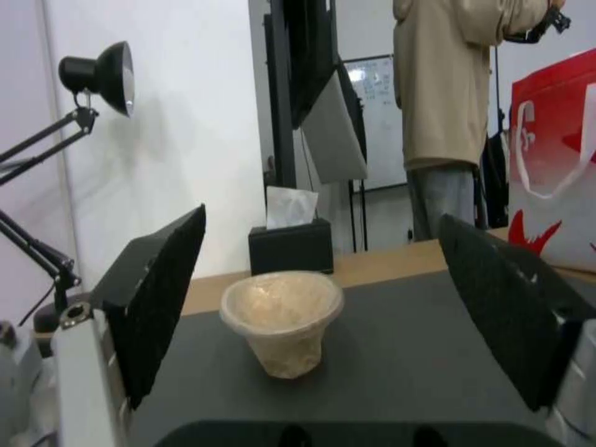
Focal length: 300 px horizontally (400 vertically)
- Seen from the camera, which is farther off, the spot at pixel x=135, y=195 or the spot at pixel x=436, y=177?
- the spot at pixel x=436, y=177
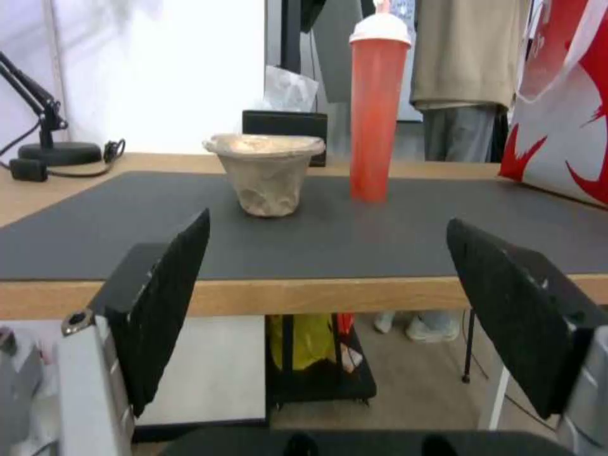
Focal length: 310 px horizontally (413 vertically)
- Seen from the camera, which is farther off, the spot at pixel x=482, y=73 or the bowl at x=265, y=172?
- the spot at pixel x=482, y=73
